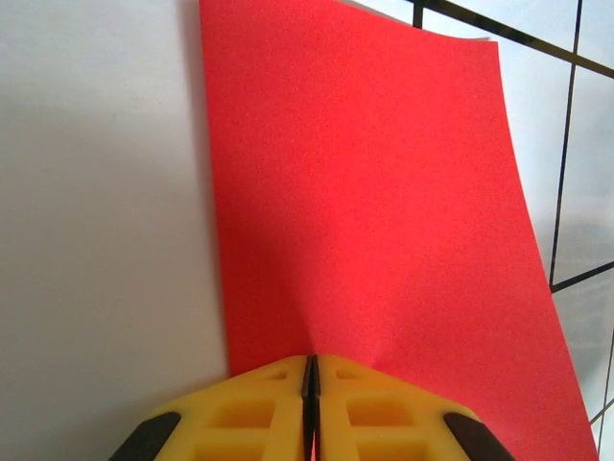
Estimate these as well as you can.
pixel 410,427 compared to pixel 557,165, nearer ... Pixel 410,427
pixel 395,45 or pixel 282,415 in front ... Pixel 282,415
Distance (pixel 86,321, pixel 583,223) ... 0.213 meters
